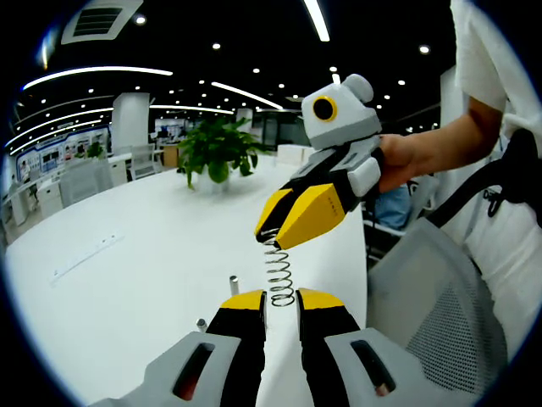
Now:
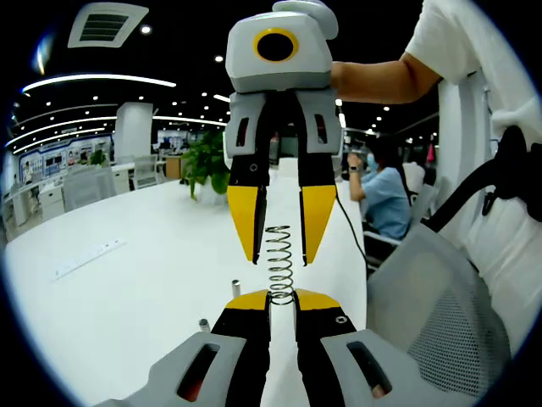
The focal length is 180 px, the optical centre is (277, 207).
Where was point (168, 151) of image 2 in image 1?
[166, 139]
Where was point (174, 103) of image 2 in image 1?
[171, 92]
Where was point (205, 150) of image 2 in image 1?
[202, 138]
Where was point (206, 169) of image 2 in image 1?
[203, 157]
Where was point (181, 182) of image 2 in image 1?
[178, 171]
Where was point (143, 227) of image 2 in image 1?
[140, 220]
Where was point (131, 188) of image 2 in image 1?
[129, 179]
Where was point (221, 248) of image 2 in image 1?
[219, 240]
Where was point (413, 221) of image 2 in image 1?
[413, 211]
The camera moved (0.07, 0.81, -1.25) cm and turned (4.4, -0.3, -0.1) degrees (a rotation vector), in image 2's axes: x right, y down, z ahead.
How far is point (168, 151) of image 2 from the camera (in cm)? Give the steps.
In image 1: (166, 139)
Lens distortion: too large to triangulate
Depth ≈ 474.6 cm
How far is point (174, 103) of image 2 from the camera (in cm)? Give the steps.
In image 1: (171, 92)
Lens distortion: too large to triangulate
Depth ≈ 441.4 cm
